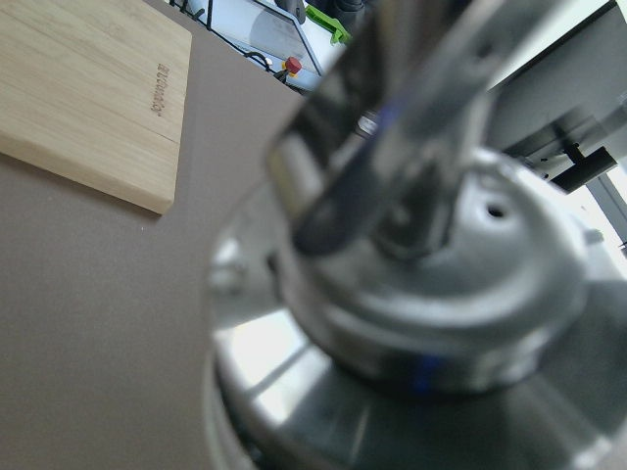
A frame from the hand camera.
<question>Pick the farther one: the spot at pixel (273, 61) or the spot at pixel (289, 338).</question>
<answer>The spot at pixel (273, 61).</answer>
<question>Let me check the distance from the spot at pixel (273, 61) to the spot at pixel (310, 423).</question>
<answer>30.1 inches.</answer>
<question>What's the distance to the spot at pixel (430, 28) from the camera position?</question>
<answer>4.0 inches.</answer>
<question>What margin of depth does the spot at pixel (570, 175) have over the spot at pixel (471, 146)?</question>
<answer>28.0 inches.</answer>
